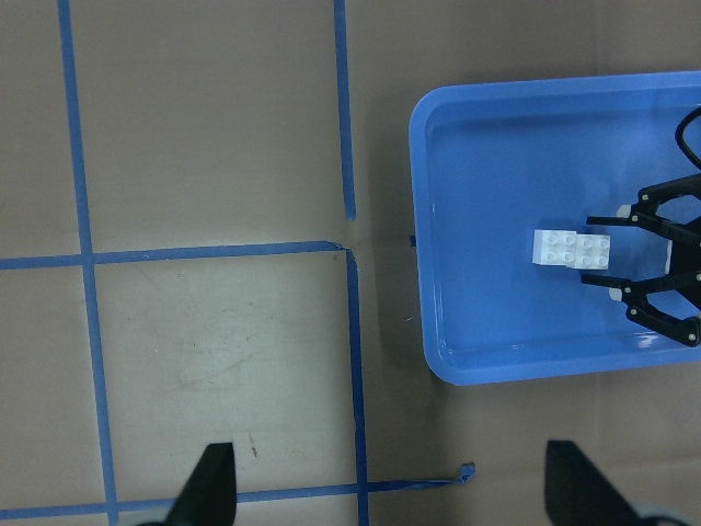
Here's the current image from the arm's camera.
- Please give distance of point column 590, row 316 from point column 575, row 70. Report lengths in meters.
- ~0.234 m.
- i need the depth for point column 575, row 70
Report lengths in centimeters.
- ~47.4 cm.
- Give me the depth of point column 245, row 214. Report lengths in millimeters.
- ~469 mm.
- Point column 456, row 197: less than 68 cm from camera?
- Yes.
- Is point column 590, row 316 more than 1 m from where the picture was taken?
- No.
